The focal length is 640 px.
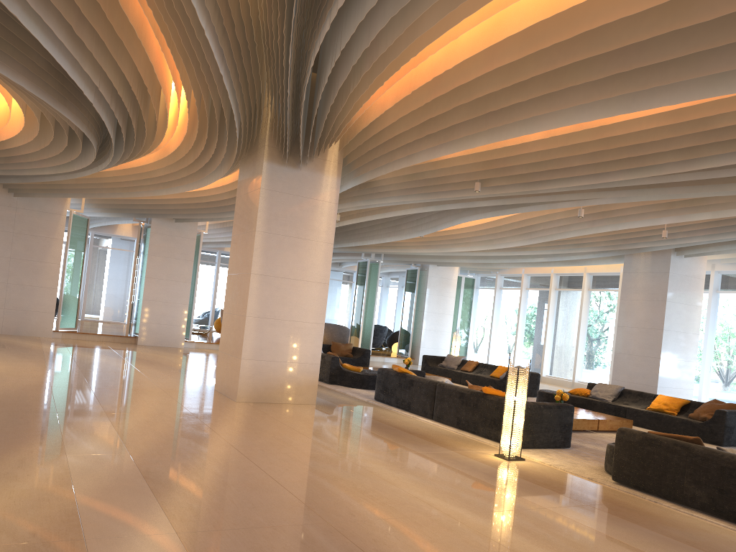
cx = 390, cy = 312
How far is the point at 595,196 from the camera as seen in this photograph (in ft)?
30.3

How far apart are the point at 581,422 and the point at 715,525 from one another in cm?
450

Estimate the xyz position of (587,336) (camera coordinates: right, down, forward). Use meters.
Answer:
(5.92, 0.72, 19.12)

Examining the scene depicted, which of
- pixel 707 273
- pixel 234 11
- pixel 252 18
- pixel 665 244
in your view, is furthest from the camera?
pixel 707 273

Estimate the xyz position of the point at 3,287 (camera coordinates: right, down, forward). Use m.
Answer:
(-9.81, -0.63, 16.19)

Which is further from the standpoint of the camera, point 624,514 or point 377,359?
point 377,359

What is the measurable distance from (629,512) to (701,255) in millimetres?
9685

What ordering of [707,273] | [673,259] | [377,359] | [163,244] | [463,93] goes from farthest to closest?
[377,359], [163,244], [707,273], [673,259], [463,93]

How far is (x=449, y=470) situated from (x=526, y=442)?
1901mm

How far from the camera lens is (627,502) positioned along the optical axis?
5.83 metres

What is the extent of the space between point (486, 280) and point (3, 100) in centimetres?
1634

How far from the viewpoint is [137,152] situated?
10787 mm

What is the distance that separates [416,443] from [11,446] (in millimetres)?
4135

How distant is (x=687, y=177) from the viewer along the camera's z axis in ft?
25.4

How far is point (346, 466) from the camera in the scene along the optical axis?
19.8 feet

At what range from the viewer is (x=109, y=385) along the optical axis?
947cm

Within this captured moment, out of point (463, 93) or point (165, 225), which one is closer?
point (463, 93)

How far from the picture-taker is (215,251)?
26056 mm

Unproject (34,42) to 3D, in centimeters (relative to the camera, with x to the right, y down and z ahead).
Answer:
(-373, -284, 669)

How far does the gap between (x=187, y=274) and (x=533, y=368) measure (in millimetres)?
11237

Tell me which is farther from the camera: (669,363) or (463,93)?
(669,363)

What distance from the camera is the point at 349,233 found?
720 inches

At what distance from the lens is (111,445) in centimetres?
580
